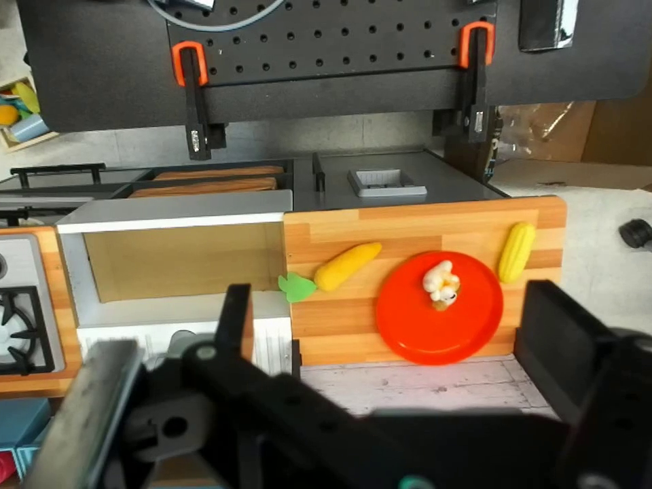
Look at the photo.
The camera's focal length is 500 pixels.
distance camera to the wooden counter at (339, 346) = 77.4 cm
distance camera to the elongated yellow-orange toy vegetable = 70.6 cm
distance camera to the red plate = 75.5 cm
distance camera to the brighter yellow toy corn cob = 68.5 cm
